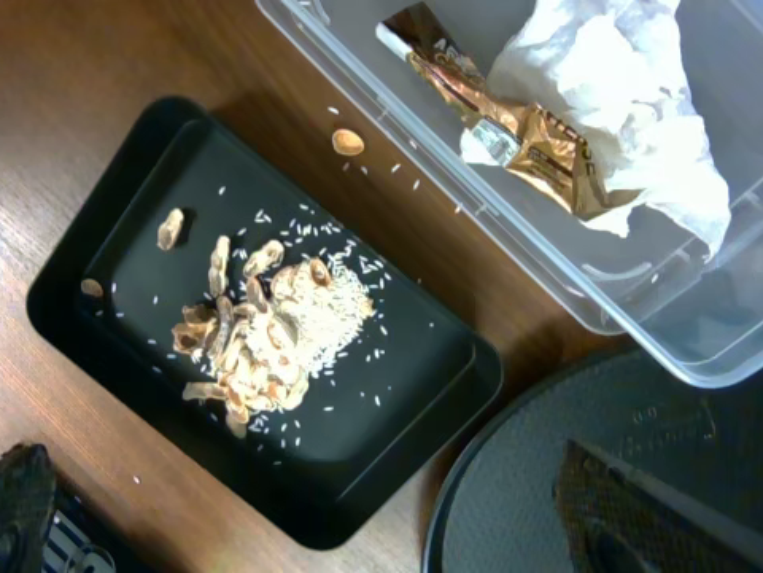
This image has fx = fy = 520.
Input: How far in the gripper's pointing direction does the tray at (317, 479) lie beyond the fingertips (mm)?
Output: 209 millimetres
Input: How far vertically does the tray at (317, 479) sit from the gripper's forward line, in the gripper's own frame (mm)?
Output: down by 223 millimetres
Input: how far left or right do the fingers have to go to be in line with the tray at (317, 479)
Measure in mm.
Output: right by 6 millimetres
